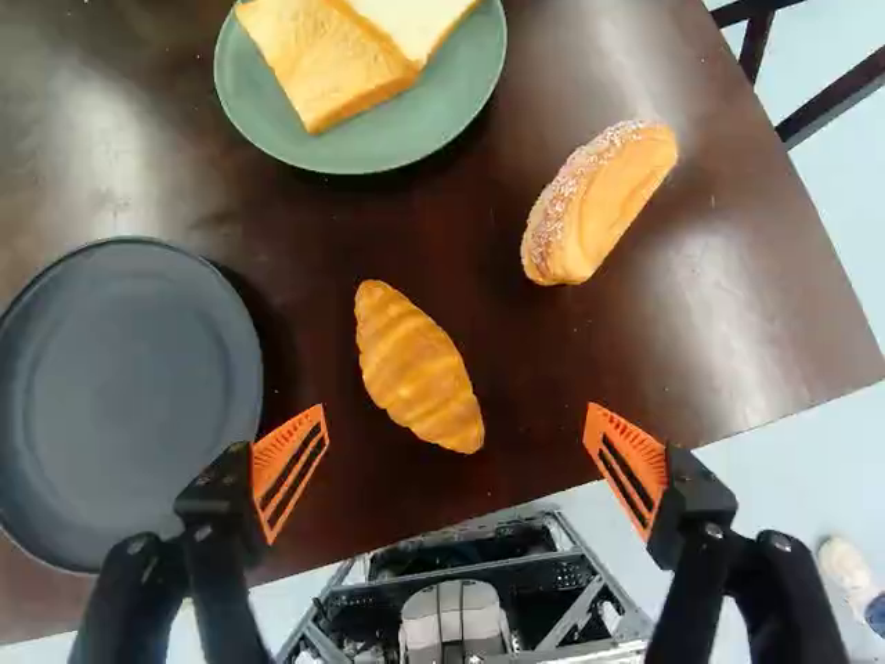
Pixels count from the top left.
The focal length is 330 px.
<question>If the photo were rotated 90 degrees clockwise, which would be further left: the sugared roll or the croissant?</question>
<answer>the croissant</answer>
<question>If the sugared roll and the croissant swapped places, on which side of the croissant would the sugared roll then be in the image, left or right?</question>
<answer>left</answer>
<question>Which way, left or right in the image, would the croissant be shoved if the sugared roll were pushed straight into it?</question>
<answer>left</answer>
<question>If this image loads line by line from the bottom up, which of the sugared roll or the croissant appears on screen first?</question>
<answer>the croissant</answer>
<question>Is the dark plate located at (123, 389) lost if only the right half of the frame is kept?</question>
<answer>yes</answer>
